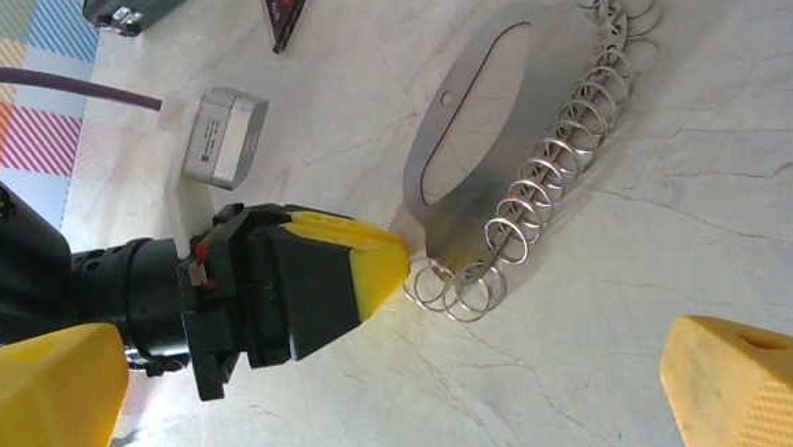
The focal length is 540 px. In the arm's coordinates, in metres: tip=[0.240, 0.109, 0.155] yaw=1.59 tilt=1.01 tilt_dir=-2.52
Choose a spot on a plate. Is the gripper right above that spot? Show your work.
Plate: pixel (462, 226)
Going straight down, the gripper lands at: (663, 335)
Error right in the picture ≈ -0.086 m
Error up in the picture ≈ 0.052 m
Picture right, in the arm's axes = (cos(yaw), sin(yaw)) = (cos(1.59), sin(1.59)) = (-0.019, 1.000)
Picture up, in the arm's axes = (-sin(yaw), cos(yaw)) = (-1.000, -0.019)
Move = error right * picture right + error up * picture up = -0.086 * (-0.019, 1.000) + 0.052 * (-1.000, -0.019) = (-0.050, -0.087) m
Goal = tip + move = (0.240, 0.109) + (-0.050, -0.087) = (0.190, 0.022) m
Distance to move = sqrt((-0.050)^2 + (-0.087)^2) = 0.100 m
Lined up (within 0.02 m)? 0.100 >= 0.02, so no
